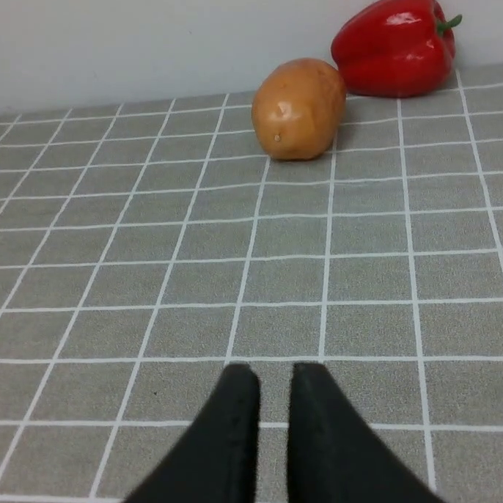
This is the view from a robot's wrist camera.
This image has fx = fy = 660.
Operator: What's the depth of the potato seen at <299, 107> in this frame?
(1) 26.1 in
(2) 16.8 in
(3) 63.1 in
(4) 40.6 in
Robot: 2
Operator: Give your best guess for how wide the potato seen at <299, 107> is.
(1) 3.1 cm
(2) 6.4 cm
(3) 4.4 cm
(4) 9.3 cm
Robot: 2
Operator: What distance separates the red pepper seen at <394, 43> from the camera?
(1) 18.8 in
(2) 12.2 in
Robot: 1
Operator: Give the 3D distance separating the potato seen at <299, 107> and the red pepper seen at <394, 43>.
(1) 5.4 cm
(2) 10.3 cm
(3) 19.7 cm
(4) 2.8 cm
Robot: 2
